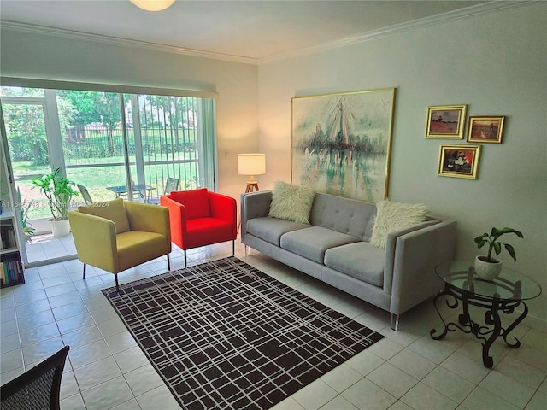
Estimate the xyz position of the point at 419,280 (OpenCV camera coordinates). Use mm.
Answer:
(1179, 612, 2689)

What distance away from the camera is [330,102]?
4.06 meters

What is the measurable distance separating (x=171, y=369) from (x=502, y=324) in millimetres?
2624

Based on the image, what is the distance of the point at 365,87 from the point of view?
369 centimetres

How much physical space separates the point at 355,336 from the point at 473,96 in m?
2.23

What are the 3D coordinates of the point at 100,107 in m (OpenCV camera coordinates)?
(-2.44, -1.38, 4.68)

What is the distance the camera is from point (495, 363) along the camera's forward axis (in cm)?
227

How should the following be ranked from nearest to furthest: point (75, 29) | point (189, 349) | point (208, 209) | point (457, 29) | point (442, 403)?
point (442, 403)
point (189, 349)
point (457, 29)
point (75, 29)
point (208, 209)

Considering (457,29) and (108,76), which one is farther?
(108,76)

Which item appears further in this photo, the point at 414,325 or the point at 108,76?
the point at 108,76

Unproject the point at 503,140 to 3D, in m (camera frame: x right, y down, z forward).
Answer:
(1.86, -0.52, 2.69)

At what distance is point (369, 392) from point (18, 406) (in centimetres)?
177

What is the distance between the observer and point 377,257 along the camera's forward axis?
2.89 meters

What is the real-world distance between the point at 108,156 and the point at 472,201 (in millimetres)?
4660

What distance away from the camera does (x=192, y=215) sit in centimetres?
429

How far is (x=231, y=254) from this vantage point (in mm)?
4281

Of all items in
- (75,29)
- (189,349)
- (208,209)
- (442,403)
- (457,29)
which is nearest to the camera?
(442,403)

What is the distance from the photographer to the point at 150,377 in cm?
214

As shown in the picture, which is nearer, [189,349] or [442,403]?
[442,403]

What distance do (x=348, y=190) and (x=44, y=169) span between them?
434 centimetres

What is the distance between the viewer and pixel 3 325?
8.82ft

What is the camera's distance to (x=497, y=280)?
239 centimetres

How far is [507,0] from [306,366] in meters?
3.08
